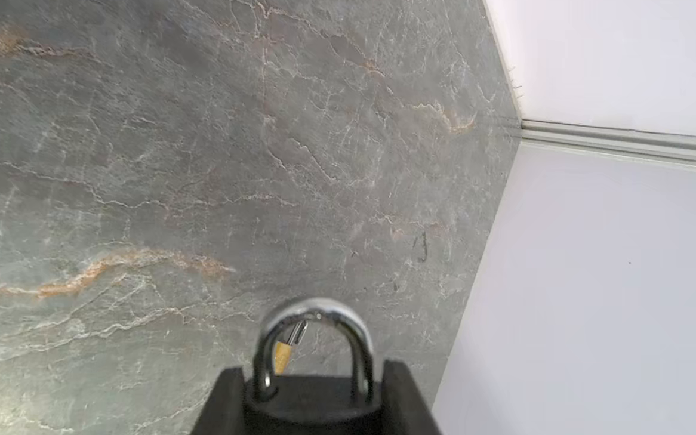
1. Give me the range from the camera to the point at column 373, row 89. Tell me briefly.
Depth: 36.8 cm.
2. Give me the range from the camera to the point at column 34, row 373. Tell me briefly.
Depth: 19.8 cm.
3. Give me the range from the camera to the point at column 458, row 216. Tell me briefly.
Depth: 59.9 cm.
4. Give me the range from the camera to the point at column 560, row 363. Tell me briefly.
Depth: 66.6 cm.
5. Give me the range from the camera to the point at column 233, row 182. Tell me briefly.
Depth: 26.6 cm.
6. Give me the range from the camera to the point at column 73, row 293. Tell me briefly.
Depth: 20.1 cm.
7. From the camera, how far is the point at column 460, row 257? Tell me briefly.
Depth: 63.9 cm.
